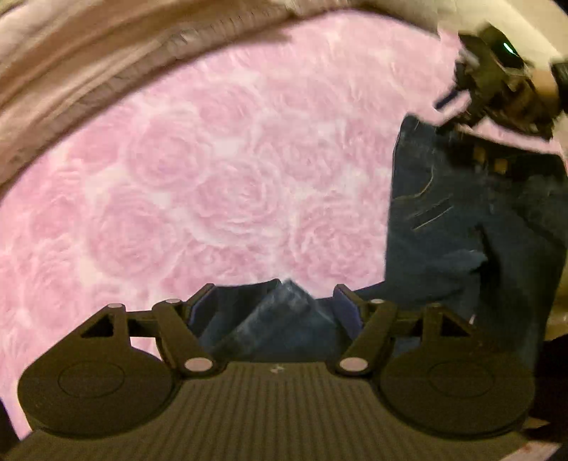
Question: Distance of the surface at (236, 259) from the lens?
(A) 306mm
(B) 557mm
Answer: A

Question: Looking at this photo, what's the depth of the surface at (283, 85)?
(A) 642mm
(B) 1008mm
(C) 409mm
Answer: C

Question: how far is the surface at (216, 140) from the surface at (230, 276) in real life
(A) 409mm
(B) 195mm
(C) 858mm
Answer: B

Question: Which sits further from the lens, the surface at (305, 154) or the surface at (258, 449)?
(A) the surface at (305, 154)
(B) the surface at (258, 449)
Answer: A

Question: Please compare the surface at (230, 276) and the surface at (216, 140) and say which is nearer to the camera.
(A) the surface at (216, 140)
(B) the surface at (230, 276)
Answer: B

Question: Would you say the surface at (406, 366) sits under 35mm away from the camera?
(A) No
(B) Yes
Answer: A

